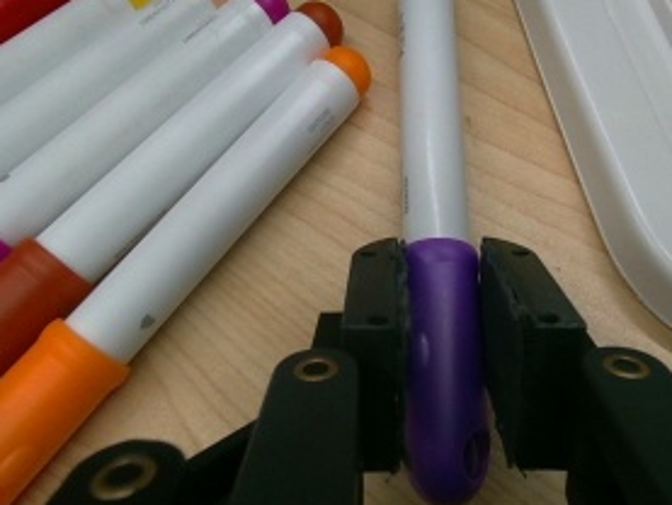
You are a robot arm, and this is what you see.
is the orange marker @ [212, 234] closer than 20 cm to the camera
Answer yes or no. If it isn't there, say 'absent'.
Yes.
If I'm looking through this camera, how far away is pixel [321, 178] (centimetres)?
13 cm.
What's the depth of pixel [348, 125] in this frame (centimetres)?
14 cm.
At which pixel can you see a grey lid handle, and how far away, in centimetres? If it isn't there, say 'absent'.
absent
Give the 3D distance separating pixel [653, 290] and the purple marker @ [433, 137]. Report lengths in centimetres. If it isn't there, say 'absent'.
6 cm.
